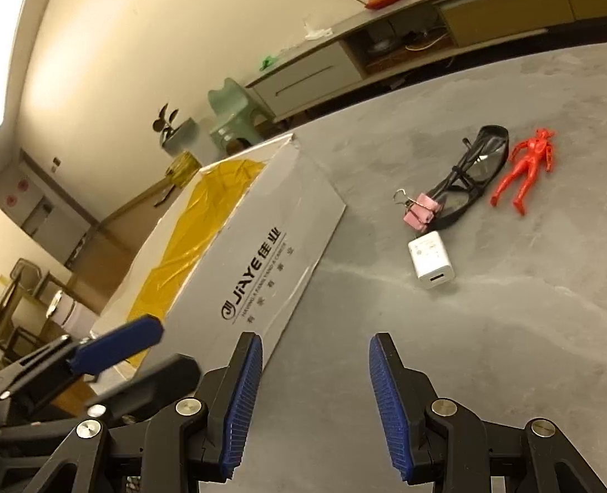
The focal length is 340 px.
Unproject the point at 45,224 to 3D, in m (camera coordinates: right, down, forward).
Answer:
(-4.409, -0.391, 4.629)

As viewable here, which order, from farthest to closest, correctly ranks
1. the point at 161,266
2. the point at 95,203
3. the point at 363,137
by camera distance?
1. the point at 95,203
2. the point at 363,137
3. the point at 161,266

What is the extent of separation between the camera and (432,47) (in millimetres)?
1296

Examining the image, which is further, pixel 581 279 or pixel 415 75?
pixel 415 75

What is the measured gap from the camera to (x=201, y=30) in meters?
1.88

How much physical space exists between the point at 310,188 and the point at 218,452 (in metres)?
0.34

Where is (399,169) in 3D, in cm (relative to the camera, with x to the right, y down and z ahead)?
(12.3, -10.0, 42.1)

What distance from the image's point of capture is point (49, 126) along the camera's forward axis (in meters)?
3.31

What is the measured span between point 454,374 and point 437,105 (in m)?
0.41

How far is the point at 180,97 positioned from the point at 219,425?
2820mm

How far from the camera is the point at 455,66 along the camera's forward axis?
1.40 meters

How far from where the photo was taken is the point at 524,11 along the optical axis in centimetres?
90.9

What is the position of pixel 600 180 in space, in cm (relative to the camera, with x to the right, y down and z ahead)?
(27.6, -6.4, 22.5)

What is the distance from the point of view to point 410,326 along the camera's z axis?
27.4 centimetres

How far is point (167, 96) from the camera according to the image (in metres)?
2.45

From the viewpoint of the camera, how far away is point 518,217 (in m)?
0.27

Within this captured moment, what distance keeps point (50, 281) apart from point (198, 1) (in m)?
3.77

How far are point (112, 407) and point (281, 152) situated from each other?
11.86 inches

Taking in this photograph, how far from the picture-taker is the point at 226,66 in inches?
81.80

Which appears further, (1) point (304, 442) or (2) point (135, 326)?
(1) point (304, 442)

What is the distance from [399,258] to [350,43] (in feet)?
4.93

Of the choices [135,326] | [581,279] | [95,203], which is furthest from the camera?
[95,203]

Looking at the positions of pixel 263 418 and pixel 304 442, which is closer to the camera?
pixel 304 442
